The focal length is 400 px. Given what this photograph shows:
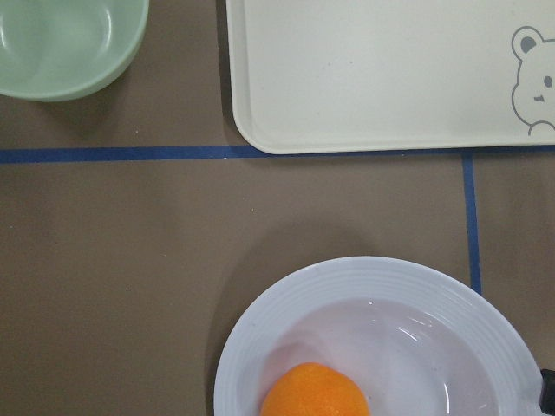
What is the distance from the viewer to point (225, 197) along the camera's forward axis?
314mm

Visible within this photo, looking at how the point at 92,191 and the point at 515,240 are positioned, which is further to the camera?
the point at 515,240

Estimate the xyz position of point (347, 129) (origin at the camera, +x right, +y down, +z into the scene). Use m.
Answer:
(0.057, -0.066, 0.330)

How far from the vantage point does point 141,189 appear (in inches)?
11.93

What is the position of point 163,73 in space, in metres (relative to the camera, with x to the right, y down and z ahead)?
(-0.087, -0.105, 0.308)

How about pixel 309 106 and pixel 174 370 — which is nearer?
pixel 174 370

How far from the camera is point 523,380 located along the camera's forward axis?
316 millimetres

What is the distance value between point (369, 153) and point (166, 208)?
171 mm

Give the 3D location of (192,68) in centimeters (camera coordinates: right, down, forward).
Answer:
(-6.6, -10.9, 31.2)

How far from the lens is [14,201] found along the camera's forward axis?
0.29m

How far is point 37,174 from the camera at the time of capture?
29.1 centimetres

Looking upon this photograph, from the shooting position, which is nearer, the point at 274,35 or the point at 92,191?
the point at 92,191

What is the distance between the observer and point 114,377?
0.969 ft

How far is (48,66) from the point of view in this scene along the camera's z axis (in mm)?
284

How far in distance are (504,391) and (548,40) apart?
0.31 m

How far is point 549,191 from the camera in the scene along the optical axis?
1.197 feet

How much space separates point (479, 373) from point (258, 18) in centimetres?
33.8

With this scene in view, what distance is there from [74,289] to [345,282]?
198mm

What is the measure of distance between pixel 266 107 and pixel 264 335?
0.17 m

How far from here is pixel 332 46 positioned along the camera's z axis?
1.085ft

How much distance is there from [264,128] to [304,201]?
6.6 centimetres
